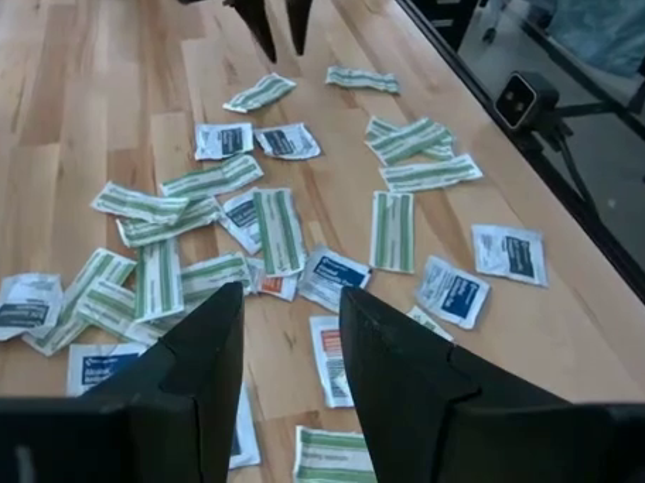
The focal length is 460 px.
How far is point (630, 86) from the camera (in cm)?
217.6
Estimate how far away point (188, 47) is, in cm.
55.4
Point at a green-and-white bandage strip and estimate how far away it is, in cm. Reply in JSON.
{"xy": [273, 86], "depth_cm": 50.3}
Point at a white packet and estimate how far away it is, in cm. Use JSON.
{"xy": [451, 293], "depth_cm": 34.8}
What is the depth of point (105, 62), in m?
0.527
